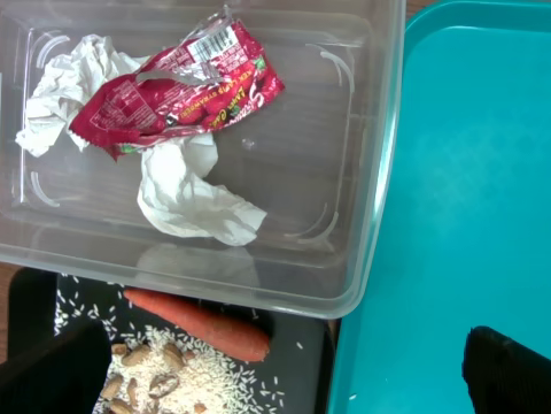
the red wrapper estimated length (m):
0.127
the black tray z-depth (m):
0.309
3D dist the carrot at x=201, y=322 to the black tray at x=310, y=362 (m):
0.096
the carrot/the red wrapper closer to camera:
red wrapper
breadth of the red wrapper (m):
0.059
